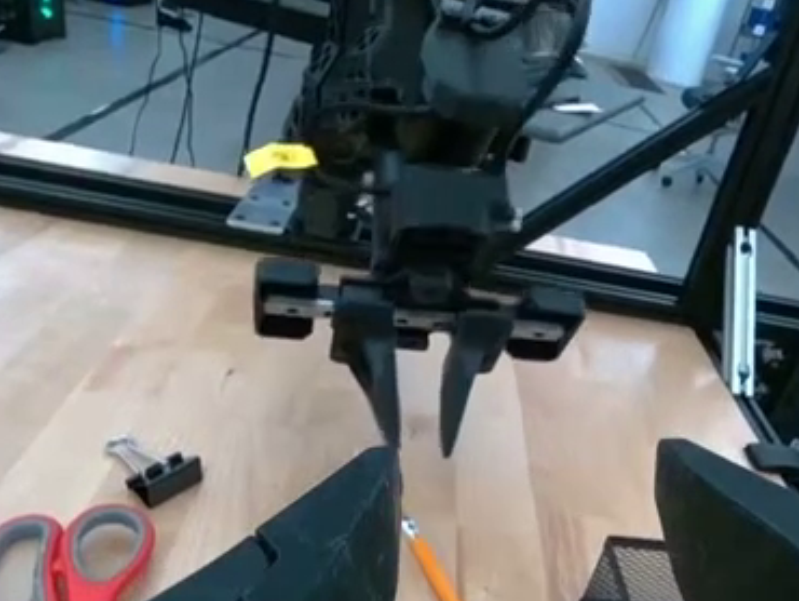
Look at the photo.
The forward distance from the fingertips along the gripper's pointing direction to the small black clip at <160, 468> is 9 inches.
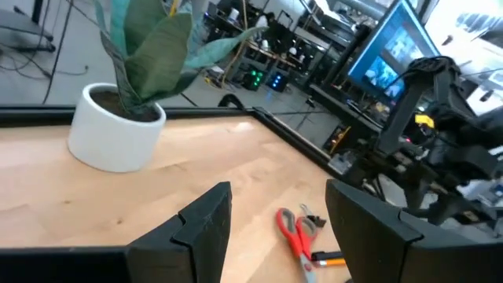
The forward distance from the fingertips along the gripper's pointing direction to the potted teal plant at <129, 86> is 7 inches.
